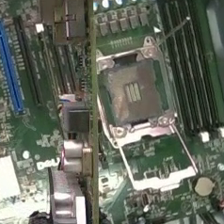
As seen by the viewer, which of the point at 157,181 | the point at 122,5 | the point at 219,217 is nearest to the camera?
the point at 157,181

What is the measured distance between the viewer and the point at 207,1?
388 mm

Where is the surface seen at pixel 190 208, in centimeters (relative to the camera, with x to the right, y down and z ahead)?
(8.2, 10.2, 40.9)

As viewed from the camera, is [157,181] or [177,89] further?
[177,89]

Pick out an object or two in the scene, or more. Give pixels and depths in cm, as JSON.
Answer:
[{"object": "open CPU socket", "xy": [138, 87], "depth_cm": 38.6}]

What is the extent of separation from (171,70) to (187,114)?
0.047m

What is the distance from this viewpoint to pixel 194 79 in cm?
39.6

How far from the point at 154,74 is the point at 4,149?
0.170m

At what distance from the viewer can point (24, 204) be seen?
1.219 ft

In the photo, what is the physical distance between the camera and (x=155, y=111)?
0.390 m

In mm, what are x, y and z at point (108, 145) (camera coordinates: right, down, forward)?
(-4, 34, 384)

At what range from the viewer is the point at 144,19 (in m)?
0.379

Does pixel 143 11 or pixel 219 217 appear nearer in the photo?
pixel 143 11

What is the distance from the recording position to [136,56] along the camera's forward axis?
38.3cm

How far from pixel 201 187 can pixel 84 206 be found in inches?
11.88

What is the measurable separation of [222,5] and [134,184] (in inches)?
7.35

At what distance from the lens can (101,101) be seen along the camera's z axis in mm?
379

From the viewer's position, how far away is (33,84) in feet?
1.171
